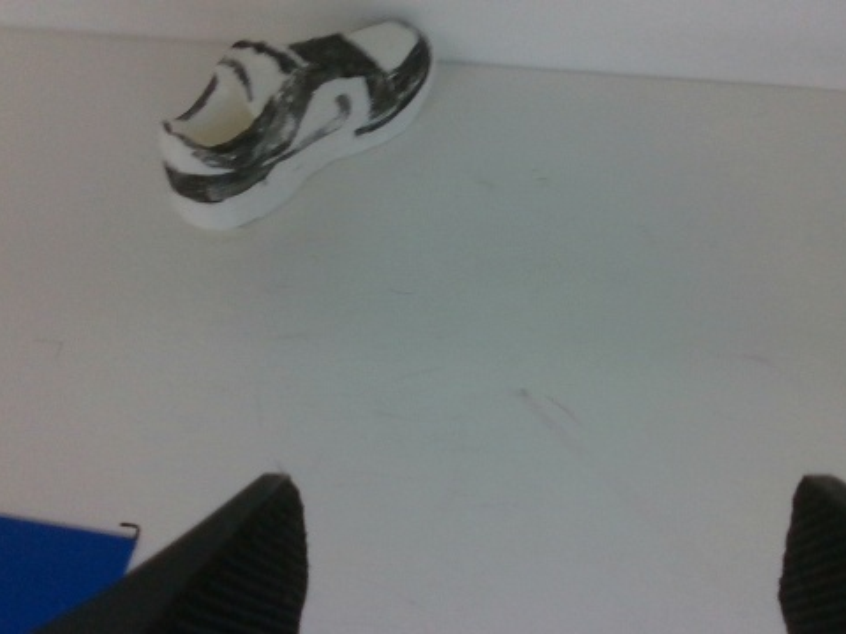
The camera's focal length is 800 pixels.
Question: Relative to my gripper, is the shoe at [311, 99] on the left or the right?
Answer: Left for the shoe at [311, 99].

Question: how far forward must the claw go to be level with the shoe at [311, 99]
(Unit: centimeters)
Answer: 32.1 cm forward.

